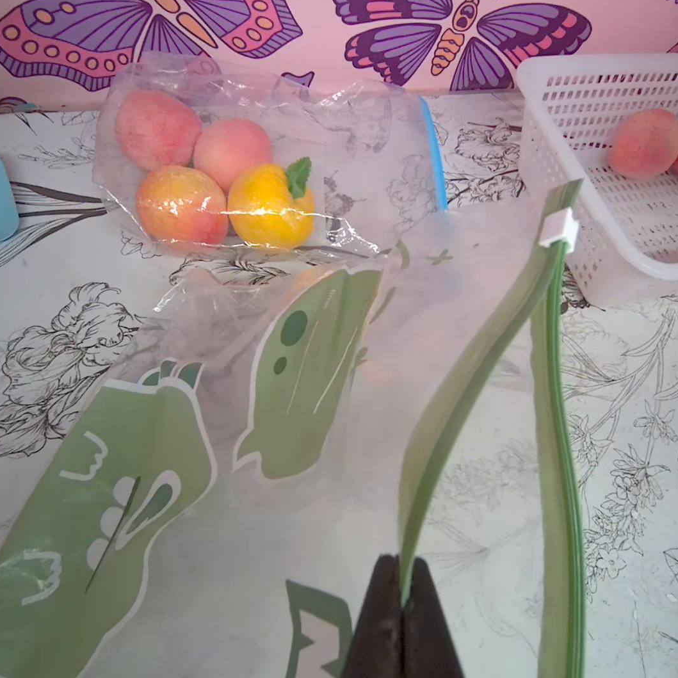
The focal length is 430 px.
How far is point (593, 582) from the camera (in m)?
0.316
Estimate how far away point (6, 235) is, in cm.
36.4
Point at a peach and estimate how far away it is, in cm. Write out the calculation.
Location: (157, 123)
Opposite edges: (141, 167), (168, 95)
Span in pixels = √((168 − 141)² + (167 − 95)²) = 77 px
Real span ≈ 6.6 cm
Depth = focal length × real span / span in pixels = 430 × 6.6 / 77 = 36.9 cm
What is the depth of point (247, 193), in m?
0.353
